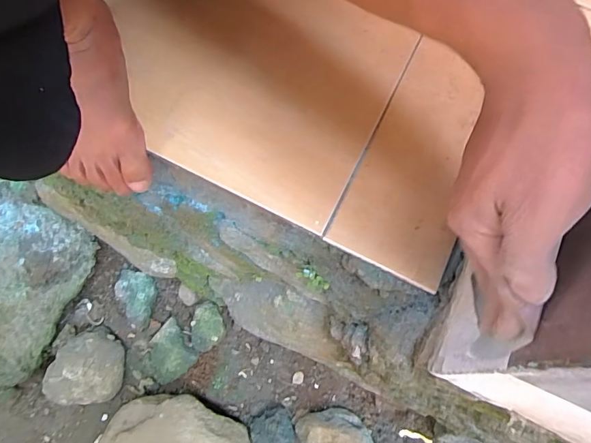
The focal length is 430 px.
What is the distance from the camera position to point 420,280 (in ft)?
1.296

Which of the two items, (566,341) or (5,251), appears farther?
(5,251)

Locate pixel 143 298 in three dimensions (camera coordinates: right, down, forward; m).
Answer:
(-0.275, 0.140, 0.752)

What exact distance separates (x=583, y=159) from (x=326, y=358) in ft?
1.685

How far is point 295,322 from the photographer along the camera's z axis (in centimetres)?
58.6

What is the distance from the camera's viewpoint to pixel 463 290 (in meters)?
0.370

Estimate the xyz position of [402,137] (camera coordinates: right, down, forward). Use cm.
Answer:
(10.7, -8.5, 44.3)

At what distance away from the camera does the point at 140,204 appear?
518 millimetres

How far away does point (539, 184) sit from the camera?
191 millimetres

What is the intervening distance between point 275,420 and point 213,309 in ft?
0.689

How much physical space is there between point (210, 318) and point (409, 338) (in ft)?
1.345

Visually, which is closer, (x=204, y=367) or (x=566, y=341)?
(x=566, y=341)

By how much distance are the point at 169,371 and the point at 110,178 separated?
449 mm

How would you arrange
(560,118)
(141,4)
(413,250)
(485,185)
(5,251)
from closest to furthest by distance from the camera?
(560,118) → (485,185) → (413,250) → (141,4) → (5,251)

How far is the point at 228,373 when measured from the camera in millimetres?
746

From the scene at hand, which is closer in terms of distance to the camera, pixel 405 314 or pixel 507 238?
pixel 507 238

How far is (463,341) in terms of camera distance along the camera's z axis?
322mm

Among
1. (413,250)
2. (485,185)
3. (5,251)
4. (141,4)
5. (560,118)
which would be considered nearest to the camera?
(560,118)

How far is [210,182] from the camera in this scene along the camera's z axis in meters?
0.410

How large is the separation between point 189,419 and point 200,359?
4.34 inches

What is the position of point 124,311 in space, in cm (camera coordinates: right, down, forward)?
(-32.0, 16.9, 77.5)

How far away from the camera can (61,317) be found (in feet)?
2.416

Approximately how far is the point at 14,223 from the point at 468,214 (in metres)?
0.772
